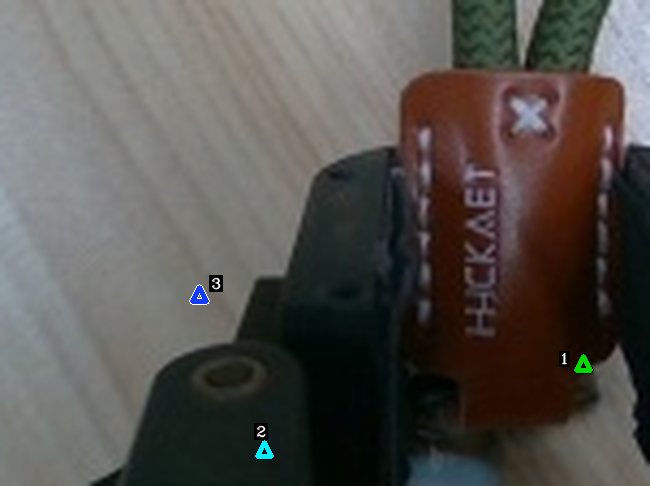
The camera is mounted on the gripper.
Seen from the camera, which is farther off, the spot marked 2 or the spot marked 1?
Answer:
spot marked 1
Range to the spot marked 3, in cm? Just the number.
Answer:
13.3
